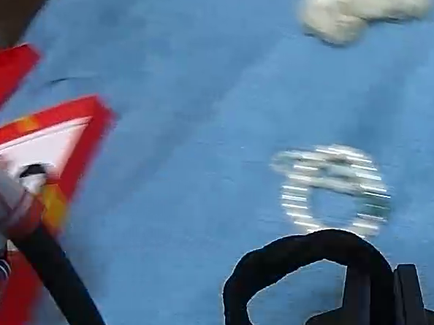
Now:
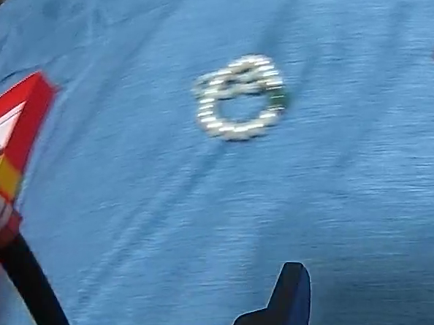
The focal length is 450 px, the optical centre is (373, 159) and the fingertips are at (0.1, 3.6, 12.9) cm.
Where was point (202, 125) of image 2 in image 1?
[288, 215]
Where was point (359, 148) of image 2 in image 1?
out of view
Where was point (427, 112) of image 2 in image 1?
out of view
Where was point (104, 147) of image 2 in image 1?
[170, 203]
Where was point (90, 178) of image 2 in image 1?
[152, 236]
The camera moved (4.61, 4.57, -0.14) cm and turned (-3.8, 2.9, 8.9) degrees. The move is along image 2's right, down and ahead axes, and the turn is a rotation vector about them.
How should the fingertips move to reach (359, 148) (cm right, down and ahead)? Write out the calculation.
Match in image 1: out of view, so can't triangulate
Depth ≈ 22.5 cm
Right of the camera = (x - centre x) * depth / focal length = (359 - 373) * 22.5 / 450 = -0.7 cm
Down from the camera = (y - centre y) * depth / focal length = (148 - 159) * 22.5 / 450 = -0.6 cm
From the fingertips = (right, down, depth) - fingertips = (-0.7, -0.6, 22.5) - (0.1, 3.6, 12.9) = (-0.8, -4.2, 9.6) cm
Would the fingertips close on that exact spot? no
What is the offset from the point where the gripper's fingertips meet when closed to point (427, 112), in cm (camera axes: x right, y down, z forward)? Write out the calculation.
Match in image 1: out of view, so can't triangulate
Depth ≈ 22.7 cm
Right of the camera = (x - centre x) * depth / focal length = (427 - 373) * 22.7 / 450 = 2.7 cm
Down from the camera = (y - centre y) * depth / focal length = (112 - 159) * 22.7 / 450 = -2.4 cm
From the fingertips = (right, down, depth) - fingertips = (2.7, -2.4, 22.7) - (0.1, 3.6, 12.9) = (2.6, -6.0, 9.8) cm
Would the fingertips close on that exact spot? no
